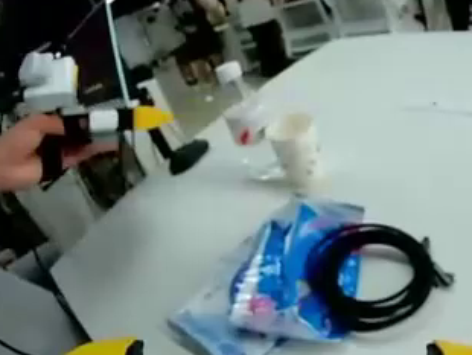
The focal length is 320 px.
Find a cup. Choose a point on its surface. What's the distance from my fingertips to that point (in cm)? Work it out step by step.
Where the fingertips would meet: pixel (301, 324), depth ≈ 12.8 cm
Cup: pixel (294, 140), depth ≈ 39.1 cm
Ahead = object depth - fingertip depth = 39.1 - 12.8 = 26.3 cm
Right of the fingertips ≈ 1.3 cm
Down from the fingertips ≈ -11.8 cm
Total distance = sqrt(ahead^2 + right^2 + down^2) = sqrt(26.3^2 + 1.3^2 + (-11.8)^2) = 28.9 cm
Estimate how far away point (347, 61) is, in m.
0.852
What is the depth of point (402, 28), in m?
2.117
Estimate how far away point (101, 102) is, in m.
0.675
